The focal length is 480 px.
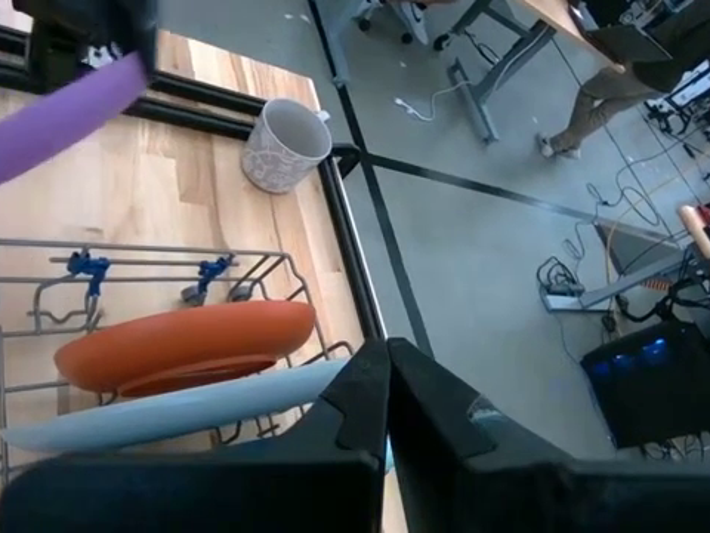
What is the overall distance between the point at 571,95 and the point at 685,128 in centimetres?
171.6

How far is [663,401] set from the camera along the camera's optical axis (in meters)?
2.077

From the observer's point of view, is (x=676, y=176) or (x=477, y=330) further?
(x=676, y=176)

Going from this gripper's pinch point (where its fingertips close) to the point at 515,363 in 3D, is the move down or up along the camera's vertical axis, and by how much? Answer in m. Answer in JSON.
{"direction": "down", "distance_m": 0.396}

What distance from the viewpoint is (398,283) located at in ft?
6.156

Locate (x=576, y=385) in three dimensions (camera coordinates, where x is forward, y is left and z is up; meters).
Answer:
(2.226, -1.018, -0.551)

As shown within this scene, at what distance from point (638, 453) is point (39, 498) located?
266.6cm

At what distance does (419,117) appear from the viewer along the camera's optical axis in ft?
8.503

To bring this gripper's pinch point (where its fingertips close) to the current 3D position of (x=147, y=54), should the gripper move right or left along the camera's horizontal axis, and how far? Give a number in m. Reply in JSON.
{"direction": "left", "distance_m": 0.133}

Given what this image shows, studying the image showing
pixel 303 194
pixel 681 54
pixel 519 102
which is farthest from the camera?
pixel 519 102

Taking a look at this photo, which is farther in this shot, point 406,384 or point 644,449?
point 644,449

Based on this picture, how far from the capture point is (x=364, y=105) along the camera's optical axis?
92.40 inches

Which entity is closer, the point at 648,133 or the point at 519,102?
the point at 519,102

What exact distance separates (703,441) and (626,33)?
194.7 cm

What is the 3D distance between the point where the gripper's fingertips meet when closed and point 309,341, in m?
0.479

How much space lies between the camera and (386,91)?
2.528m

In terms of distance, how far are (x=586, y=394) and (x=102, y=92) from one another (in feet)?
7.939

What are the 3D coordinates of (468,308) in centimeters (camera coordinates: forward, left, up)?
(204.9, -47.9, -18.1)

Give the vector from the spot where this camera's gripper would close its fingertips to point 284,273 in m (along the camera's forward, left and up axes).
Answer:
(0.499, 0.097, 0.010)

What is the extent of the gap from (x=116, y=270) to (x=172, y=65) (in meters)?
0.342

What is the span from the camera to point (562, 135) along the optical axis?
3193 mm

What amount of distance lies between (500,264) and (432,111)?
0.967 meters

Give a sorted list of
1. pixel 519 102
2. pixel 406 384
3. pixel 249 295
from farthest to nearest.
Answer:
pixel 519 102 → pixel 249 295 → pixel 406 384

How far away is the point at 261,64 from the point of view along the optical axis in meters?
0.790

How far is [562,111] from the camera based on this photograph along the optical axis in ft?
12.853

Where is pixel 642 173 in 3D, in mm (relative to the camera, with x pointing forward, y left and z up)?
(4227, -2505, 804)

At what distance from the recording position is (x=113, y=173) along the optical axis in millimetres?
536
